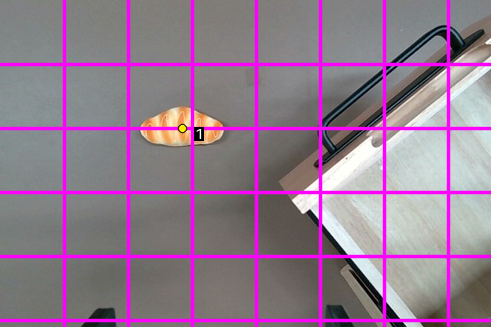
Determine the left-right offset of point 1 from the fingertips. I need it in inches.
3 inches left

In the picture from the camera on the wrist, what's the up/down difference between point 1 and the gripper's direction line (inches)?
3 inches up

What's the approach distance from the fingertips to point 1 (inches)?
Roughly 17 inches

